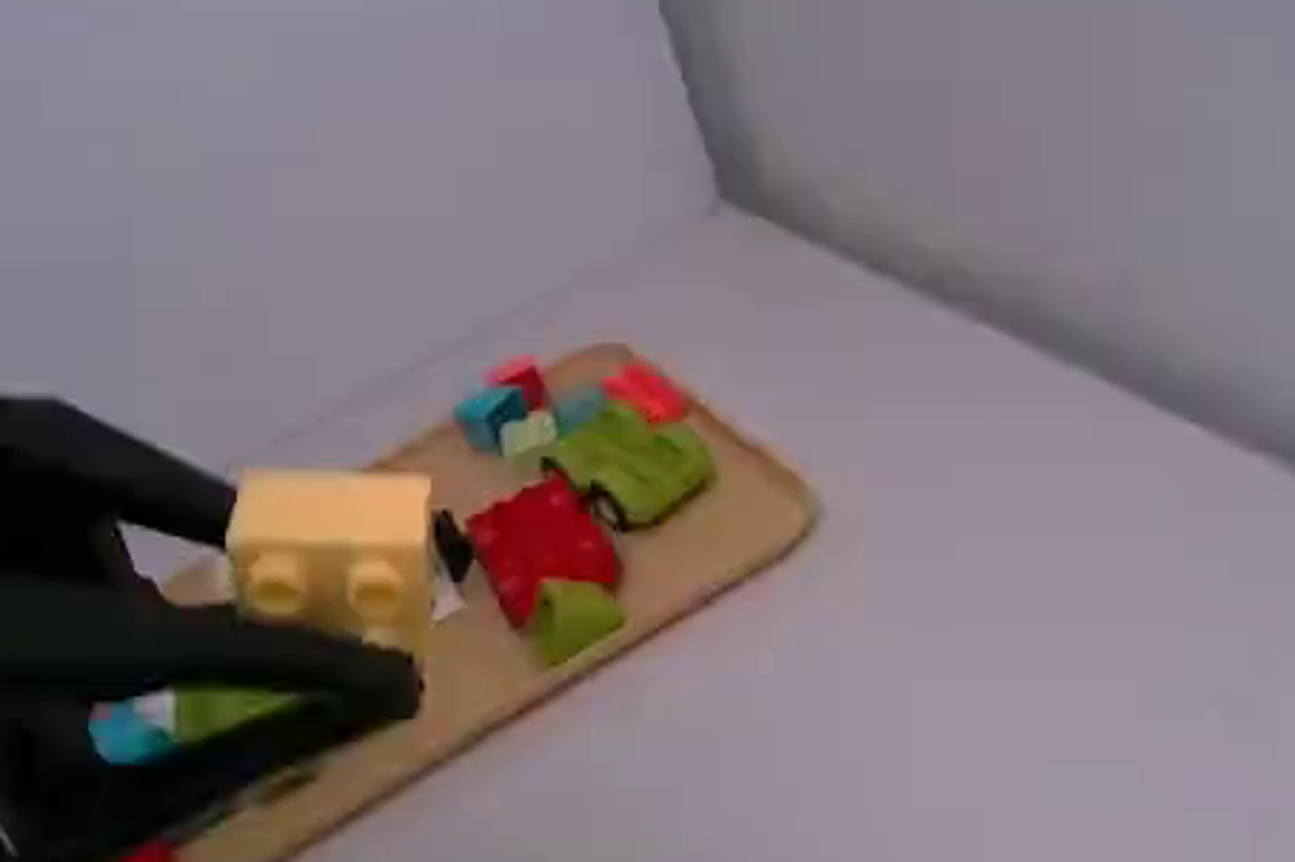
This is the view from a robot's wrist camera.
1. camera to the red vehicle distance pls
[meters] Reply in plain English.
It's about 0.558 m away.
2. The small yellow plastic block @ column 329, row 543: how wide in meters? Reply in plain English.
It measures about 0.032 m.
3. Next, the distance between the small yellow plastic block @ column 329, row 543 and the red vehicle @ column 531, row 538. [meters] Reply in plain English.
Around 0.373 m.
